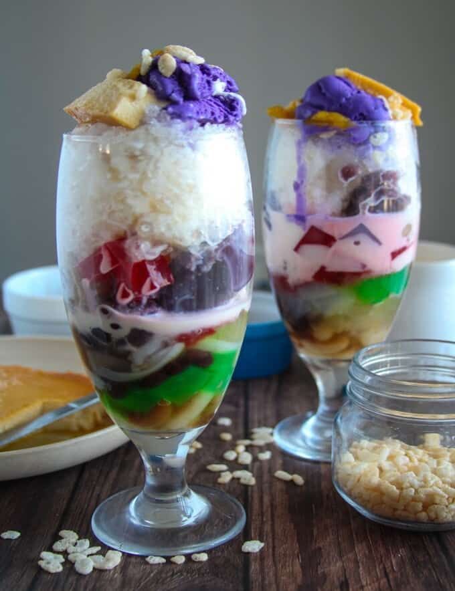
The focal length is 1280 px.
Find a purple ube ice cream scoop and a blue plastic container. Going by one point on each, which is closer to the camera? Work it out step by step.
Purple ube ice cream scoop: pixel (197, 92), depth ≈ 52.4 cm
Blue plastic container: pixel (263, 341), depth ≈ 76.6 cm
Comparison: 52.4 < 76.6
Closer to the camera: purple ube ice cream scoop
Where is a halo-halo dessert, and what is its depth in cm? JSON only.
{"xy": [157, 278], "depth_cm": 52.0}
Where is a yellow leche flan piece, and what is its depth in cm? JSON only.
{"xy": [114, 101], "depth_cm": 51.4}
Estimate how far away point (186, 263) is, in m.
0.523
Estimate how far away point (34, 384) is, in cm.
64.9
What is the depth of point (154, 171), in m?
0.514
